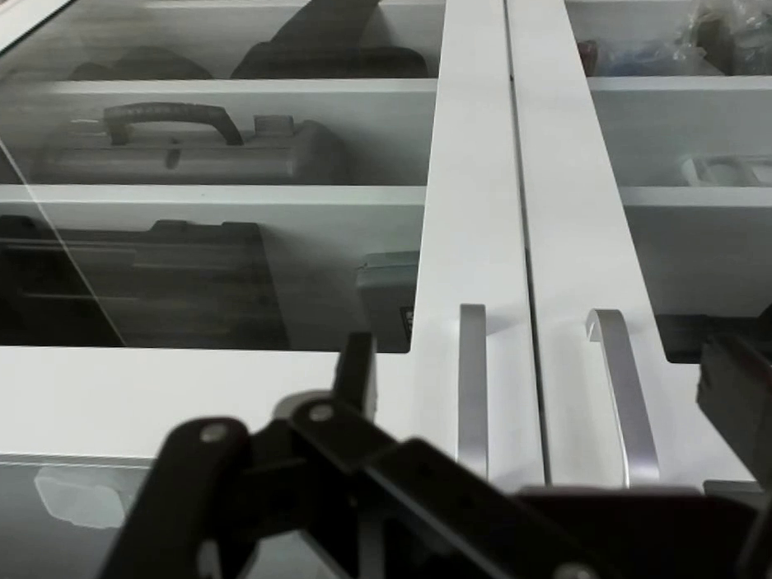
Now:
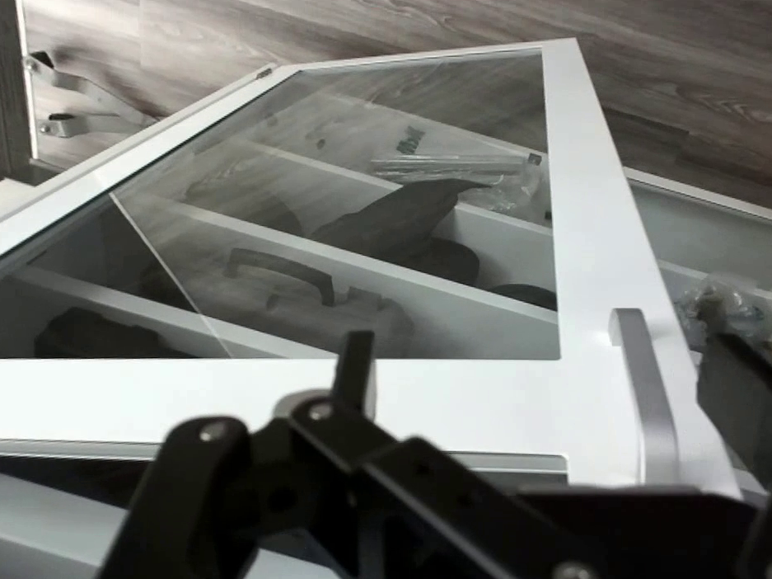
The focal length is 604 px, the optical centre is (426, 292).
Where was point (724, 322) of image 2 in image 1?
[731, 45]
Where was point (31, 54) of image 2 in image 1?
out of view
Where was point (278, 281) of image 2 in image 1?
[173, 135]
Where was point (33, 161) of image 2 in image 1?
out of view
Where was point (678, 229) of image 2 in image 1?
out of view
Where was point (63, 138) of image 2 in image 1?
out of view
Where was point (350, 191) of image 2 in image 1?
[257, 21]
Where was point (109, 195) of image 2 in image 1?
out of view
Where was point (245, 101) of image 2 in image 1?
out of view
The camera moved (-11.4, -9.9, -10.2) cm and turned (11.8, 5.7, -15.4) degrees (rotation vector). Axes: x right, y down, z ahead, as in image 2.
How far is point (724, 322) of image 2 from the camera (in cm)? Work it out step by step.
In image 1: (731, 45)
Lens distortion: small
With the camera's turn undone = (731, 45) rotated by (-11.8, -5.7, 15.4) degrees = (681, 259)
Disparity in y = 259 − 322 = -63 px
Pixels from centre = 259 − 292 = -33 px
Depth = (focal length × move down − pixels from centre × move ahead) / disparity = (604 × (-9.9) − (-33) × (-10.2)) / (-63) = (-5979.6 − 336.6) / (-63) = -6316.2 / (-63) = 100.3 cm
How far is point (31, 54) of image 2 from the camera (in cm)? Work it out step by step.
In image 1: out of view, so can't triangulate
Depth ≈ 141.6 cm
